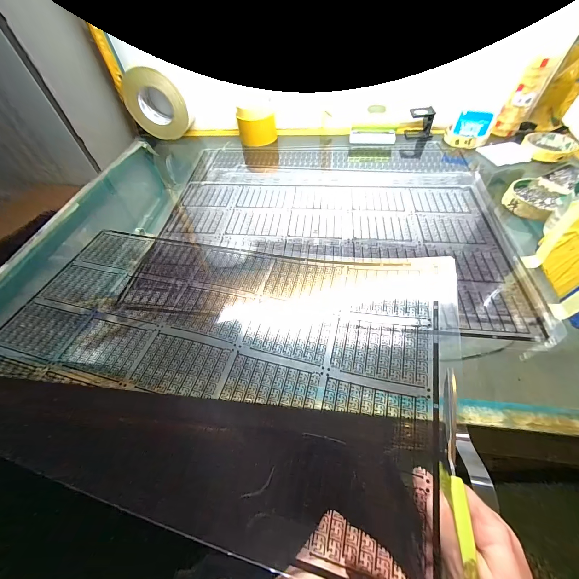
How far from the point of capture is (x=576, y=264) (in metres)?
0.290

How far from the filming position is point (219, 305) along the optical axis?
0.327 meters

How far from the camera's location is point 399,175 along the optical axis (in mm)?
500

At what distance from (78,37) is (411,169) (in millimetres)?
845

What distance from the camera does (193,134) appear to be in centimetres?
66.2

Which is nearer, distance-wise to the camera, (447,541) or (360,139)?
(447,541)

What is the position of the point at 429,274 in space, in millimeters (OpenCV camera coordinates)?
(161, -17, 300)

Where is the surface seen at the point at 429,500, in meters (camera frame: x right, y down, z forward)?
(0.109, 0.164, 0.202)

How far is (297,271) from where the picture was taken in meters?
0.354

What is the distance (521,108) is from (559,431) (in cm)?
62.4

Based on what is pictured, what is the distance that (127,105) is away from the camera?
598mm

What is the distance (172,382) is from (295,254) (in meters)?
0.225

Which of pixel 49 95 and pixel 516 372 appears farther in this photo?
pixel 49 95

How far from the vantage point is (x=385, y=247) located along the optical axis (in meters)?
0.378

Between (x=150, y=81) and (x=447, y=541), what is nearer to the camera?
(x=447, y=541)

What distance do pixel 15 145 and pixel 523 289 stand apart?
140.1 cm

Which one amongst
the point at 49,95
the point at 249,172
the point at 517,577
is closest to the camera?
the point at 517,577

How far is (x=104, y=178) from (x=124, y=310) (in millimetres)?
441

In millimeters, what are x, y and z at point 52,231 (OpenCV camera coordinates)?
(-434, -106, 475)

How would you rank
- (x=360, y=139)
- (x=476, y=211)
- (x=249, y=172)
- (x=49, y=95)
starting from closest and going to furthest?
(x=476, y=211) < (x=249, y=172) < (x=360, y=139) < (x=49, y=95)

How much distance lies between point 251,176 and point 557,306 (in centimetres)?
50.9

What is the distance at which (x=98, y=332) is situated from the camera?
31.8cm

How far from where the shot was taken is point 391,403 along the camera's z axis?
0.247 meters
